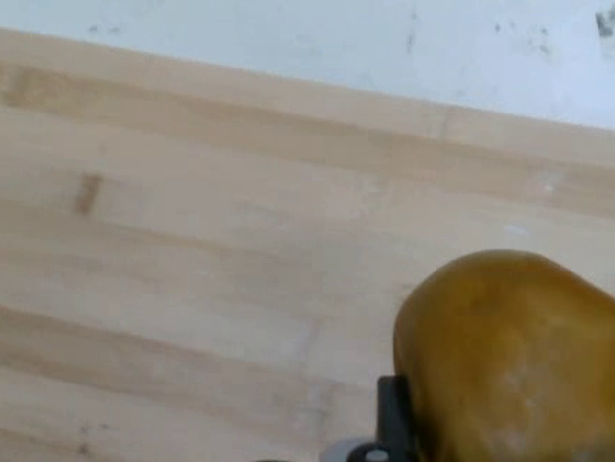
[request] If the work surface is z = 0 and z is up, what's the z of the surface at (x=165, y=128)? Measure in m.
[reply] It's 0.015 m up.
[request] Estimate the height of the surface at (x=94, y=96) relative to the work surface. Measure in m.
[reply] Its height is 0.016 m.
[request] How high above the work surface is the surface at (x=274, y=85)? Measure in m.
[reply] It's 0.016 m up.
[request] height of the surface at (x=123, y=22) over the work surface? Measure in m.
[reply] It's 0.000 m up.
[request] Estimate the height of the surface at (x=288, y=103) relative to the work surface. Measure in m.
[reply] It's 0.015 m up.
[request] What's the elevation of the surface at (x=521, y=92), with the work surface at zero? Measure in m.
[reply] Its height is 0.000 m.
